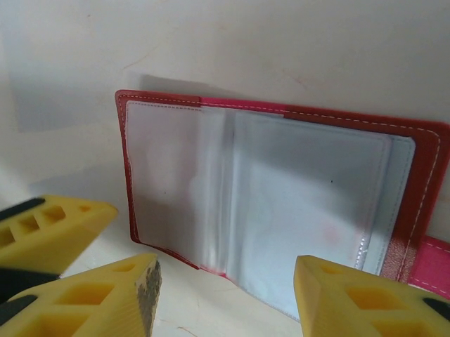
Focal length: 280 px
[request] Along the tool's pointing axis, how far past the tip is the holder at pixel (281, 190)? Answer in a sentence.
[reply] The forward offset of the holder at pixel (281, 190) from the gripper's fingertips along the approach axis is 44 millimeters.
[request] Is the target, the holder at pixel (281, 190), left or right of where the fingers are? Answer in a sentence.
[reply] The side of the gripper that the holder at pixel (281, 190) is on is the right.
